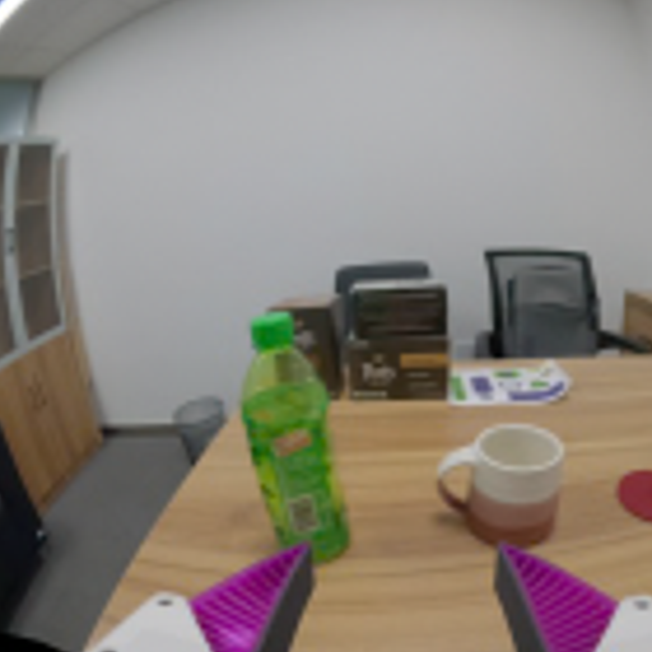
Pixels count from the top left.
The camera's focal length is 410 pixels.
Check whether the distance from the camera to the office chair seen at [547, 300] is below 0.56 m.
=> Nope
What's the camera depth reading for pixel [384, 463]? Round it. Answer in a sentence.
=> The camera is separated from pixel [384, 463] by 0.4 m.
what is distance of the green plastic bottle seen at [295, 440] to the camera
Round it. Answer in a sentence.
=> From the viewpoint of this photo, the green plastic bottle seen at [295, 440] is 0.3 m away.
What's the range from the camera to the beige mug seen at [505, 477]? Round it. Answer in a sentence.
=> The estimated depth of the beige mug seen at [505, 477] from the camera is 0.3 m.
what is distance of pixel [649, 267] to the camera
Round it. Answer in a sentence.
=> Seen from the camera, pixel [649, 267] lies at a depth of 1.5 m.
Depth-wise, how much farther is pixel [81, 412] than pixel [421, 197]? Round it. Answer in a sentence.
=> From the camera, pixel [81, 412] is more distant than pixel [421, 197] by 0.6 m.
